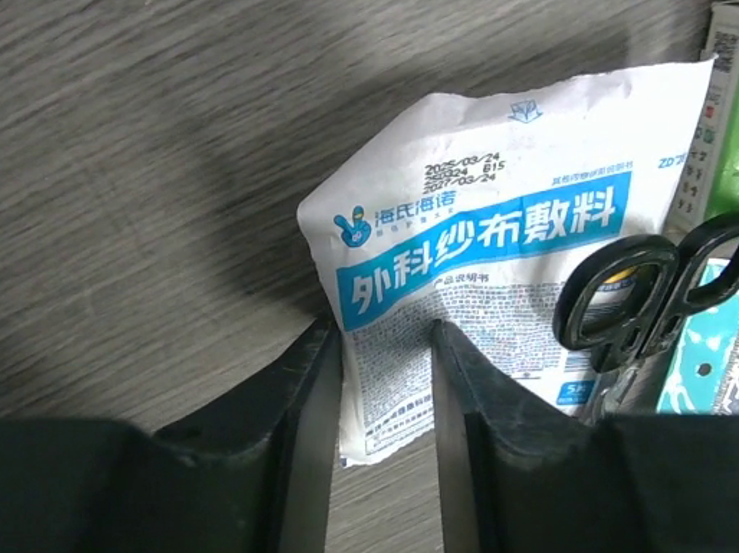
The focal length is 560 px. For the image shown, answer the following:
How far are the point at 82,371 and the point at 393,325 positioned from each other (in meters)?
0.083

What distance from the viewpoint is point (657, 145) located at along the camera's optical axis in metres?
0.122

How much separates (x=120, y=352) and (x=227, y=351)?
0.027 m

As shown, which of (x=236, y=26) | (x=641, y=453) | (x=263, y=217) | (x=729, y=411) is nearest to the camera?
(x=641, y=453)

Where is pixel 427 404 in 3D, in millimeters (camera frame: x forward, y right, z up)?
(159, 17, -36)

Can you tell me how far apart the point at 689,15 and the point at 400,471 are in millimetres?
158

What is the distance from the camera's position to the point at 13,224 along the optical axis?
128 mm

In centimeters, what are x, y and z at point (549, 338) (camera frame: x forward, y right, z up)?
(15.1, 4.9, -1.7)

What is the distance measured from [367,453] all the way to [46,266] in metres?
0.094

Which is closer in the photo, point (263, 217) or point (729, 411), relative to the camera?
point (263, 217)

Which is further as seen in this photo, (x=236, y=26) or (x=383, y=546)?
(x=383, y=546)

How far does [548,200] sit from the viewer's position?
0.405 ft

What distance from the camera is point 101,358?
0.149 meters

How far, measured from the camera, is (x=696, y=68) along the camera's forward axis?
0.115m

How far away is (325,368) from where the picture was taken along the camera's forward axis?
0.356 ft

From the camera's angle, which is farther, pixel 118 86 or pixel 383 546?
pixel 383 546

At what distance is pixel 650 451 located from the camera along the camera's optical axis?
0.033 metres

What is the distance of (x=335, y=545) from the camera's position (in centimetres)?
20.7

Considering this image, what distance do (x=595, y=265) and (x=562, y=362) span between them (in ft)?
0.143

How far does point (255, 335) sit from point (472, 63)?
0.089 meters

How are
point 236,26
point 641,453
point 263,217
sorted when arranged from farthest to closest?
point 263,217
point 236,26
point 641,453

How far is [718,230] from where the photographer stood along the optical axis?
0.131 metres

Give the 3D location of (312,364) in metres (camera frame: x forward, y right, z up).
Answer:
(0.107, -0.011, -0.016)
